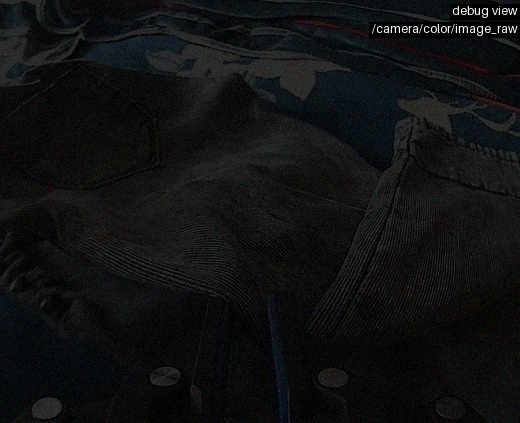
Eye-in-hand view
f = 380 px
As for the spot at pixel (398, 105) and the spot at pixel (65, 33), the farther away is the spot at pixel (65, 33).
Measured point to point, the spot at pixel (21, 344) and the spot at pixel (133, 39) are 40 centimetres apart.
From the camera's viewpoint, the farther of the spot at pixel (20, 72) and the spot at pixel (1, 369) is the spot at pixel (20, 72).
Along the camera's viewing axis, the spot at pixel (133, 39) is 45 centimetres out.
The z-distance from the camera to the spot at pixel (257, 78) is 38 centimetres.
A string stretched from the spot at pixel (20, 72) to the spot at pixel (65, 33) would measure 9 centimetres.
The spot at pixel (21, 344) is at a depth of 21 centimetres.
